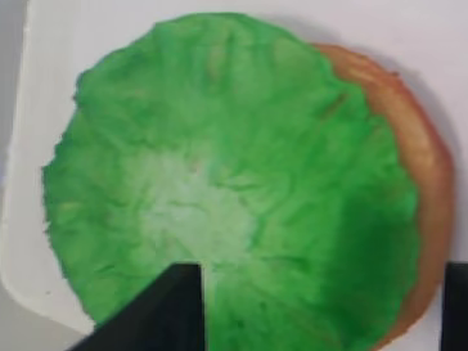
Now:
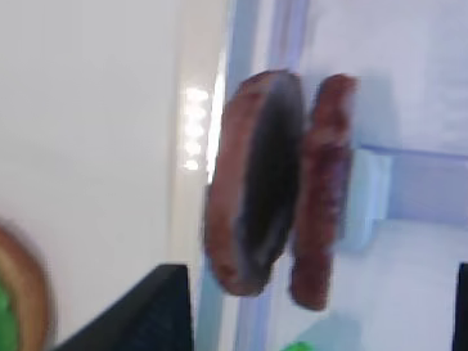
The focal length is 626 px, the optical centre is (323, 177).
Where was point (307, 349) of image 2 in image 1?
out of view
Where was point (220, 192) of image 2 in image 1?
out of view
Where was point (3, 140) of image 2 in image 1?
out of view
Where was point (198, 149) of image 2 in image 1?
out of view
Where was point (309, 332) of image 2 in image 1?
out of view
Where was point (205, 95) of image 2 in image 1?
out of view
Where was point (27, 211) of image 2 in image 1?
[450, 58]
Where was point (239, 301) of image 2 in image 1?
out of view
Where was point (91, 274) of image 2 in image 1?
out of view
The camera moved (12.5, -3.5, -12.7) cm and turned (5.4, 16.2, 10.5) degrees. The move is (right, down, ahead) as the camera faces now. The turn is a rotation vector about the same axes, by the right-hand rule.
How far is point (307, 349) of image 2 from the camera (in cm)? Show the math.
Match in image 1: out of view, so can't triangulate
Estimated depth: about 27.7 cm
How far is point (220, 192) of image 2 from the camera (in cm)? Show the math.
Match in image 1: out of view, so can't triangulate
Estimated depth: about 21.2 cm
